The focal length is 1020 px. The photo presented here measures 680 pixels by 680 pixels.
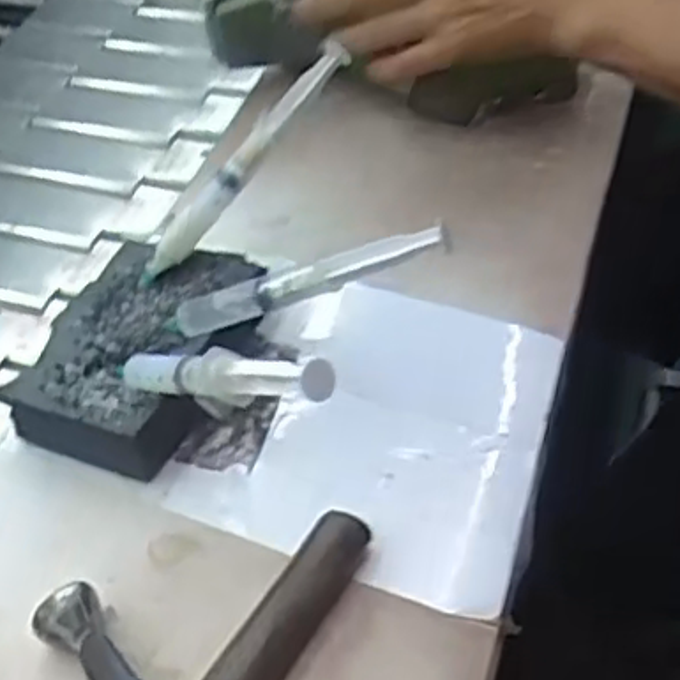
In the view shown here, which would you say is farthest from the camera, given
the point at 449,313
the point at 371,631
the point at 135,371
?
the point at 449,313

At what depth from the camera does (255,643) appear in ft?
1.304

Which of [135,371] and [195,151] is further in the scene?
[195,151]

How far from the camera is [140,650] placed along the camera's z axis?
1.379ft

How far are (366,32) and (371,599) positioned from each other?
1.179 feet

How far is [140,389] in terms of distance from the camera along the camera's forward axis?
46.9 centimetres

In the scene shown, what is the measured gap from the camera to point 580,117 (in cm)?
68.7

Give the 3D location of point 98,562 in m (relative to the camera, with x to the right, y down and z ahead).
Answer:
(-0.106, 0.098, 0.446)

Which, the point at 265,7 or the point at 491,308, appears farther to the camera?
the point at 265,7

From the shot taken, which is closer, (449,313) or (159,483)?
(159,483)

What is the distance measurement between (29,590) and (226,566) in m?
0.086

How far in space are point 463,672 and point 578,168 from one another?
358 mm

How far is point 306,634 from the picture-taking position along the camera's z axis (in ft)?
1.342

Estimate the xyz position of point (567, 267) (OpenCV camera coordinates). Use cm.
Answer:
(12.8, -4.1, 58.1)

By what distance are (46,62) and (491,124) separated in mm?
431

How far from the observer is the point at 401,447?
1.576 feet

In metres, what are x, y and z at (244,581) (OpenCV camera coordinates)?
(-0.040, 0.102, 0.433)

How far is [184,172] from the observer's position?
0.737m

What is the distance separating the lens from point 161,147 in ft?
2.592

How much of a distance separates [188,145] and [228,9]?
0.157 meters

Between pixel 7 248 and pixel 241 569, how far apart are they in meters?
0.349

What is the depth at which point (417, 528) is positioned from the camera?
17.88 inches

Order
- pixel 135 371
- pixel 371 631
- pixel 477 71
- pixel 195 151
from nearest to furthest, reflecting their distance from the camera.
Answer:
1. pixel 371 631
2. pixel 135 371
3. pixel 477 71
4. pixel 195 151
